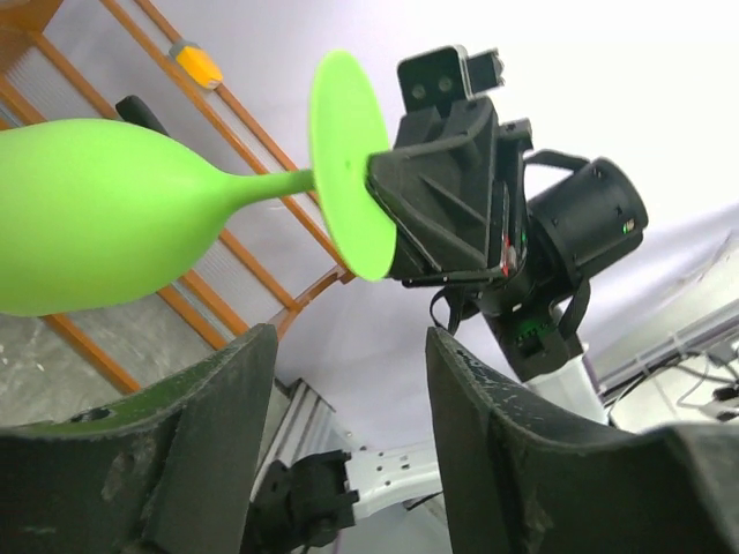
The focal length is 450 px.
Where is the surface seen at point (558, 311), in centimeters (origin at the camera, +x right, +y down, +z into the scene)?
(14.4, 2.4, 34.2)

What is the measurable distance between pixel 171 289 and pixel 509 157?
1.835ft

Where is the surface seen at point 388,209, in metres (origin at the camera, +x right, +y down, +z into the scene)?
(0.008, -0.028, 0.177)

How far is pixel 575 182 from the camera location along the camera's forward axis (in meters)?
0.29

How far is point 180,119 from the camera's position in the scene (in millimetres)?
678

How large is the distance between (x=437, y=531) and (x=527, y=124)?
843 mm

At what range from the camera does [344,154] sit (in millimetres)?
144

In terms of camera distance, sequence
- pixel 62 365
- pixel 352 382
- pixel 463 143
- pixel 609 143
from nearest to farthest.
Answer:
pixel 463 143 → pixel 62 365 → pixel 609 143 → pixel 352 382

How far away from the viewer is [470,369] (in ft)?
0.37

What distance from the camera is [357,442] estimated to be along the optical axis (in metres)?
0.85

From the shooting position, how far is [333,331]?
0.78 meters

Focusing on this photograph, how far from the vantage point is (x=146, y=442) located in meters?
0.07

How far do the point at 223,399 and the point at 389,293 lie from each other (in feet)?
2.11

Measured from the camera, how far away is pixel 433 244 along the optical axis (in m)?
0.20

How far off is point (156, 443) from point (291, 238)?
666mm

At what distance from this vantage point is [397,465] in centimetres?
50.6

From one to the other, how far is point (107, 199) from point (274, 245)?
0.60 metres

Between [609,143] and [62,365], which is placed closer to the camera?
[62,365]

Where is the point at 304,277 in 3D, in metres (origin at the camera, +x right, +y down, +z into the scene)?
(-0.106, -0.004, 0.748)

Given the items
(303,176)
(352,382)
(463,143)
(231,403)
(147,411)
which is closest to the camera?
(147,411)

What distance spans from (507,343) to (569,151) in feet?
1.48

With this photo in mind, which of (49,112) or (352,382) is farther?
(352,382)

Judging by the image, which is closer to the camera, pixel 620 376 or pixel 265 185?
pixel 265 185
